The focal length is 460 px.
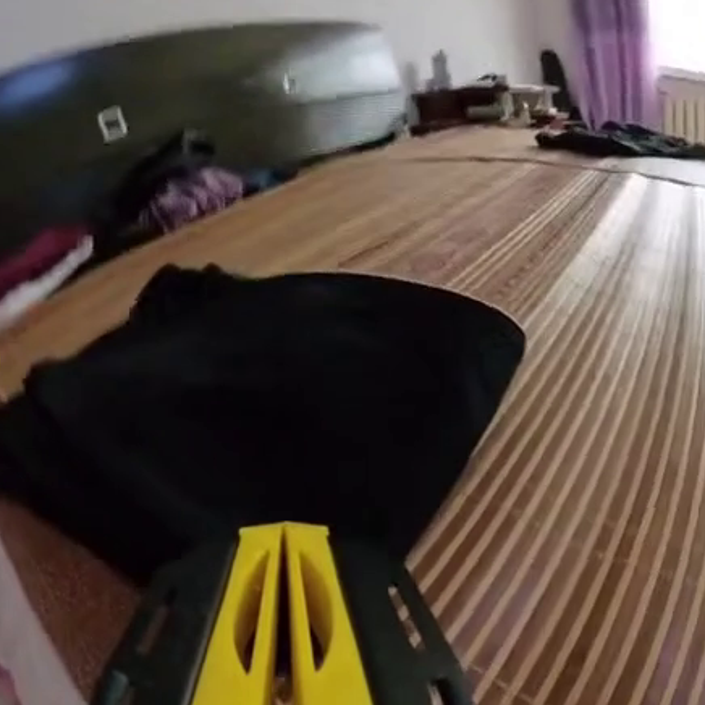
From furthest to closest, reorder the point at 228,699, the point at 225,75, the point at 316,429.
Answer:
1. the point at 225,75
2. the point at 316,429
3. the point at 228,699

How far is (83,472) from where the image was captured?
24.8cm

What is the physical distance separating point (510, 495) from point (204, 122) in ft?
5.301

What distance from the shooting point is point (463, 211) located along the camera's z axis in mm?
700

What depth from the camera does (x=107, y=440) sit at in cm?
25.9

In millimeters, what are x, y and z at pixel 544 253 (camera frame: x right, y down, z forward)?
(220, -121, 516)

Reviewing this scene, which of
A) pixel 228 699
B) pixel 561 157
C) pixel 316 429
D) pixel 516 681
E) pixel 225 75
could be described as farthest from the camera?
pixel 225 75

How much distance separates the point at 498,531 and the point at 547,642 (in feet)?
0.201

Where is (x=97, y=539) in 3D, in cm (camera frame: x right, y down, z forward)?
(-14.7, 10.2, 22.0)

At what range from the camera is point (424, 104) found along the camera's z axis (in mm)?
2404

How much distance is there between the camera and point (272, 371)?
10.75 inches

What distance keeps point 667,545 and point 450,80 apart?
287.6 centimetres

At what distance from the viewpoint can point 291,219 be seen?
82.7cm

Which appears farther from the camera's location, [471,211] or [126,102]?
[126,102]

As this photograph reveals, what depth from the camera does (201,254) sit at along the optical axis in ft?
2.452

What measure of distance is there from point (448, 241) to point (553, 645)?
50.3 centimetres

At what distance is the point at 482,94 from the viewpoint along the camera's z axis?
7.365 ft

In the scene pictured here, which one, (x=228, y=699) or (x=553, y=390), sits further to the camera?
(x=553, y=390)

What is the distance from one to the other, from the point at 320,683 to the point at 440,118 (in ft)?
8.948

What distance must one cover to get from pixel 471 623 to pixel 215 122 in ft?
5.556

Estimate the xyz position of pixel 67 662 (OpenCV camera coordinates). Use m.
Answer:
(-0.142, 0.149, 0.161)

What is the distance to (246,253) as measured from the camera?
0.697 metres

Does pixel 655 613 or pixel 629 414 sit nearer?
pixel 655 613
